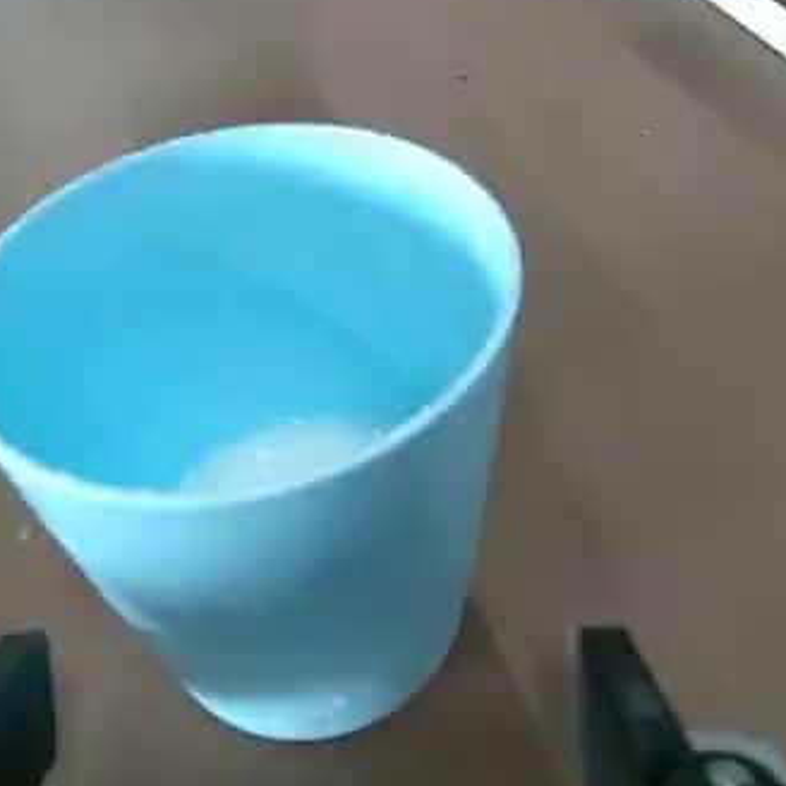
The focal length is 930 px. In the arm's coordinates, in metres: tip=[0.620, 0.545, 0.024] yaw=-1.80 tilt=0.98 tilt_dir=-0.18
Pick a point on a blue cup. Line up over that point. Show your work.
Blue cup: at (231, 351)
Where the gripper would land: (336, 690)
Error right in the picture ≈ -0.015 m
Error up in the picture ≈ 0.044 m
Picture right, in the arm's axes = (cos(yaw), sin(yaw)) = (cos(-1.80), sin(-1.80)) = (-0.227, -0.974)
Picture up, in the arm's axes = (-sin(yaw), cos(yaw)) = (0.974, -0.227)
Move = error right × picture right + error up × picture up = -0.015 × (-0.227, -0.974) + 0.044 × (0.974, -0.227) = (0.046, 0.005) m
Target = tip + move = (0.620, 0.545) + (0.046, 0.005) = (0.666, 0.550) m
Length of the move = √(0.046² + 0.005²) = 0.046 m
Lined up before the move (within 0.02 m)? 0.046 ≥ 0.02, so no
